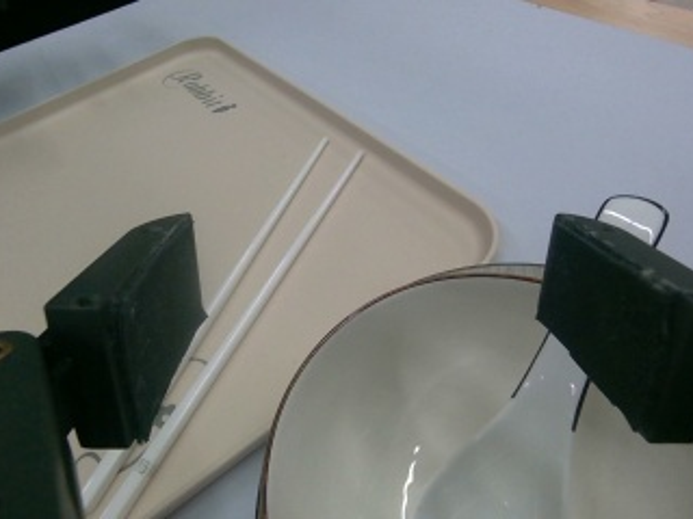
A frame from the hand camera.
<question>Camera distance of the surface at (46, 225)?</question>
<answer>About 31.3 cm.</answer>
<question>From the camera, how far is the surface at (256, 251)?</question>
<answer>About 26.6 cm.</answer>
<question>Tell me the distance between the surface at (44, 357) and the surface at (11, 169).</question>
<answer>Estimated: 37.8 cm.</answer>
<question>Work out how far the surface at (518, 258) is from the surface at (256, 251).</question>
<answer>My estimate is 14.1 cm.</answer>
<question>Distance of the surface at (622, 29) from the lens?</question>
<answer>That's 37.9 cm.</answer>
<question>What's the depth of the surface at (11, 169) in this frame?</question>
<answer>The surface at (11, 169) sits about 36.5 cm away.</answer>
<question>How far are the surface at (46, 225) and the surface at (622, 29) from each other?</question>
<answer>I get 46.0 cm.</answer>
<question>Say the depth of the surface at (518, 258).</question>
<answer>That's 23.9 cm.</answer>
